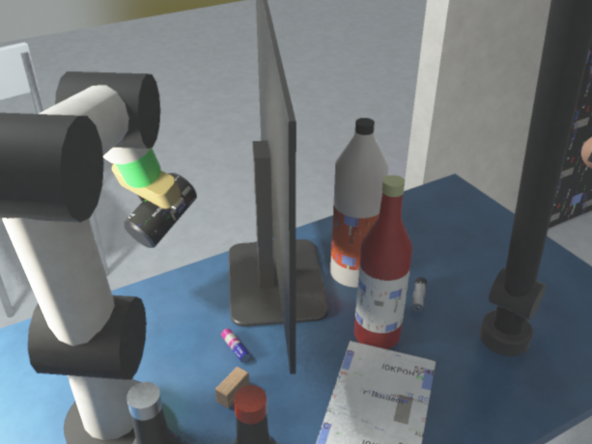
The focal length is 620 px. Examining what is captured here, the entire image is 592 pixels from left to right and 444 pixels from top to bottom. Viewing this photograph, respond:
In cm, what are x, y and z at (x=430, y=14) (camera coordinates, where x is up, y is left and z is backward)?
(66.1, -42.8, -198.3)

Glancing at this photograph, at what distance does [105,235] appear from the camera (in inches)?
106.48

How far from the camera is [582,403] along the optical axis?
927 mm

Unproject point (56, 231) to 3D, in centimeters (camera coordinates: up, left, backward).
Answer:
(-0.9, 23.6, -60.5)

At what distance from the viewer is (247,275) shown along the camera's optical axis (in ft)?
3.737

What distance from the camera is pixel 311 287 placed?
1114mm

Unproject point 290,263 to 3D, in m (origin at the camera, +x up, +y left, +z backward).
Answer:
(-0.048, 0.007, -0.718)

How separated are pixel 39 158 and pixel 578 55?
539 millimetres

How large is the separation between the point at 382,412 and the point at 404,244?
9.50 inches

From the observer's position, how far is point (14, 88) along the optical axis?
7.533ft

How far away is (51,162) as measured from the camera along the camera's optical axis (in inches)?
21.19

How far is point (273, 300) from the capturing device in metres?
1.086

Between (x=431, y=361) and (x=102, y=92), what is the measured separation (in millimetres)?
620

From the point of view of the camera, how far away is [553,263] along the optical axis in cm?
118.3

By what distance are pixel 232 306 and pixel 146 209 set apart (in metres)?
0.223

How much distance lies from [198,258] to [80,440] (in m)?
1.762

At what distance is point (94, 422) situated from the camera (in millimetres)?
812

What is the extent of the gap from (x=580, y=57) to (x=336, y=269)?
590mm
